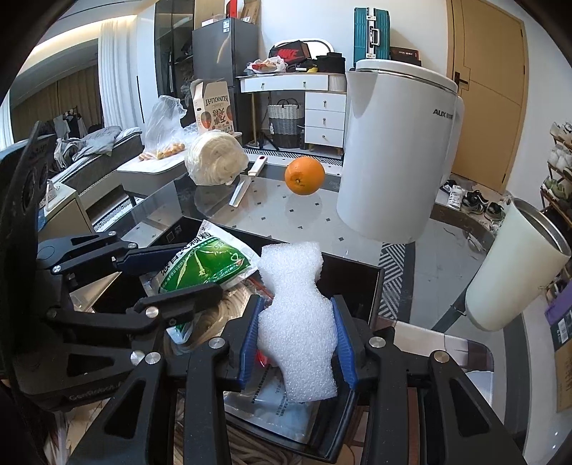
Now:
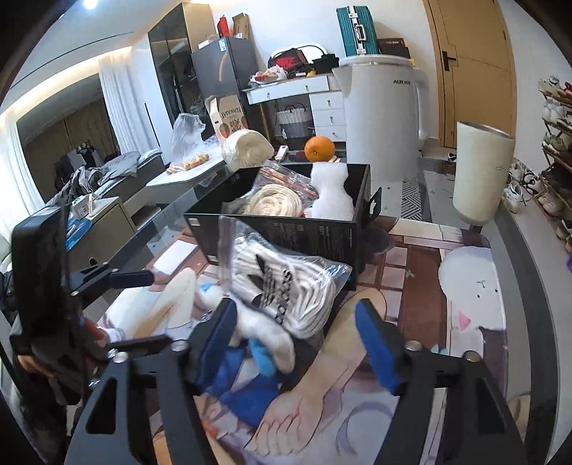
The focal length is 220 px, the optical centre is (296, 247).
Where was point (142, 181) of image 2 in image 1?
[115, 163]
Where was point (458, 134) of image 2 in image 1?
[510, 223]
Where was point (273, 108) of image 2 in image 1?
[265, 100]
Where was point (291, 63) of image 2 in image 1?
[294, 56]
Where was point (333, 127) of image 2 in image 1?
[324, 129]
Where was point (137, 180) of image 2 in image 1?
[110, 161]
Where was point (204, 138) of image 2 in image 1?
[183, 125]
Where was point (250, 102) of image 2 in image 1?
[243, 90]
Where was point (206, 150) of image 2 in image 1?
[183, 138]
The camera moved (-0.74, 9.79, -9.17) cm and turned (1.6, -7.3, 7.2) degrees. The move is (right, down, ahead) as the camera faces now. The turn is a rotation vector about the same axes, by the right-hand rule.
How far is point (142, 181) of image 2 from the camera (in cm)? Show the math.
Match in image 1: (115, 163)
Lens distortion: too large to triangulate
Depth by eye ≈ 146.2 cm
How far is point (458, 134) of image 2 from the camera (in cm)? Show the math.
Match in image 1: (510, 223)
Lens distortion: too large to triangulate
Depth by eye ≈ 18.7 cm
